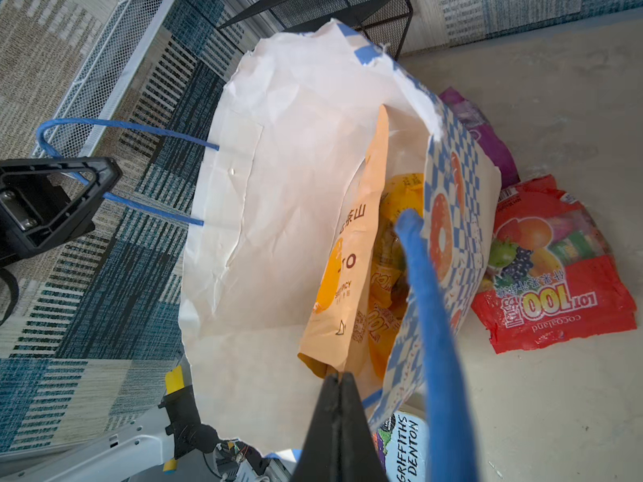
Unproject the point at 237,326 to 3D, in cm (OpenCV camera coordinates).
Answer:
(-8.6, 8.3, 28.8)

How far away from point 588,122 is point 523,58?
0.15 metres

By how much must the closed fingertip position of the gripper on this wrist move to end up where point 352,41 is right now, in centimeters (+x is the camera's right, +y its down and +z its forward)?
(1.4, -16.2, 6.6)

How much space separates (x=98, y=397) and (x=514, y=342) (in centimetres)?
85.2

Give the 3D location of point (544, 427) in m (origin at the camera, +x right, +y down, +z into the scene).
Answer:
(0.240, 0.188, 0.279)

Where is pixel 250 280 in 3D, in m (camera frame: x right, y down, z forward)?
(-0.076, 0.040, 0.302)

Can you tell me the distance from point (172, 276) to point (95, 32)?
48.7 centimetres

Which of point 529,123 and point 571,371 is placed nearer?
point 571,371

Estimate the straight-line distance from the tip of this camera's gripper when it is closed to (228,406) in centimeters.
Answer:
16.5

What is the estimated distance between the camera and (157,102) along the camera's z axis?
2.008 ft

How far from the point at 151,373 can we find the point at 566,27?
108.6 cm

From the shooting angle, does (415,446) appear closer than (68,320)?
Yes

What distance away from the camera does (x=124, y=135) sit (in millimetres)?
588

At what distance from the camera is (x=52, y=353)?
589mm

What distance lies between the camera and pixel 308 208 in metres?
0.32

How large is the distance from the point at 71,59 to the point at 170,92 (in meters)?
0.16

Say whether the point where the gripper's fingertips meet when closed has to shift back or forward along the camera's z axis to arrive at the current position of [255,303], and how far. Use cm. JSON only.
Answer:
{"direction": "forward", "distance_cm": 20.7}

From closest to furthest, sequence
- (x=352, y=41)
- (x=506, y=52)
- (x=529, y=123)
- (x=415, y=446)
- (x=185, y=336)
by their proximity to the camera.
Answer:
(x=352, y=41) < (x=185, y=336) < (x=415, y=446) < (x=529, y=123) < (x=506, y=52)

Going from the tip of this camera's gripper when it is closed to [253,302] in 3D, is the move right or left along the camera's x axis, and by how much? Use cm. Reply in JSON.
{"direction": "left", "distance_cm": 7.8}

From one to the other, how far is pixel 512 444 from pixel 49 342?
0.81 m

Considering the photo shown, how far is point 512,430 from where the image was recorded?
29.4 cm

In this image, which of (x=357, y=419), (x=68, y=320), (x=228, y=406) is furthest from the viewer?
(x=68, y=320)

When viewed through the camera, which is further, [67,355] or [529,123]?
[67,355]

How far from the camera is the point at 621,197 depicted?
0.29m

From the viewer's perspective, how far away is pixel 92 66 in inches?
19.85

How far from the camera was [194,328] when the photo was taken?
10.51 inches

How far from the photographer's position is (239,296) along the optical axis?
0.967 feet
